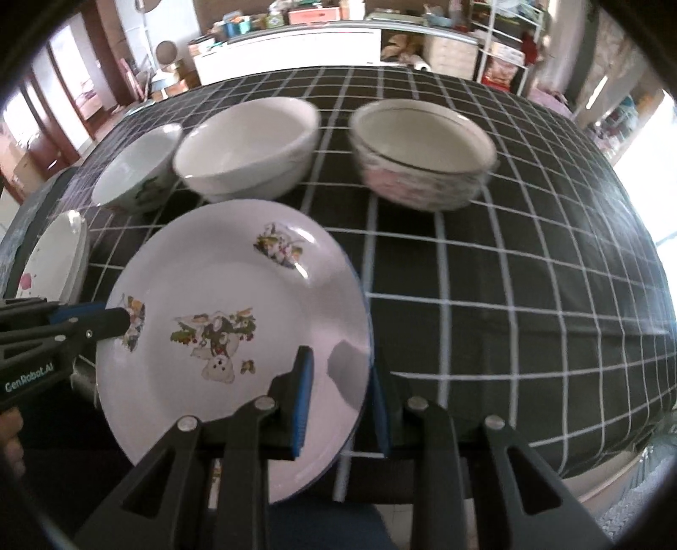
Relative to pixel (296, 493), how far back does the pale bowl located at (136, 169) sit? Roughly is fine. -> In this image, the pale bowl located at (136, 169) is behind pixel (296, 493) by roughly 12 cm.
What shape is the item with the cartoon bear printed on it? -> It is round.
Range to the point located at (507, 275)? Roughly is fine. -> Measured from the camera, the point located at (507, 275) is 17 cm away.
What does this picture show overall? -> Black grippers are at a white plate with a cartoon bear on it, beside several bowls on a table with a dark checked cloth in a cluttered room.
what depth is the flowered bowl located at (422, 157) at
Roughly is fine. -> The flowered bowl located at (422, 157) is at a depth of 19 cm.
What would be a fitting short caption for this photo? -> Gripper holding a decorated plate
